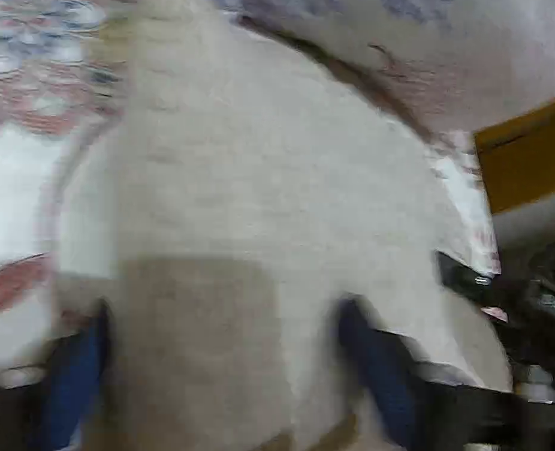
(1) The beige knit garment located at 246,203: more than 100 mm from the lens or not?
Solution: Yes.
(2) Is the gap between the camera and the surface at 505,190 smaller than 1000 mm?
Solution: No.
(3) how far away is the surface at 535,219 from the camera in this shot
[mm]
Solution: 1472 mm from the camera.
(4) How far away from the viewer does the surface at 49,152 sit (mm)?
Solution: Roughly 99 mm.
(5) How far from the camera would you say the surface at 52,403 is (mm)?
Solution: It's about 63 mm away.
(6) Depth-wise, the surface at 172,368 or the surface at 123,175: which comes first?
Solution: The surface at 172,368, I think.
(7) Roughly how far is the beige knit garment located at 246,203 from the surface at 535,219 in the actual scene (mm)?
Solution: Close to 1855 mm.
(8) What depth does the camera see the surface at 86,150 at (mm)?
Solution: 108 mm.
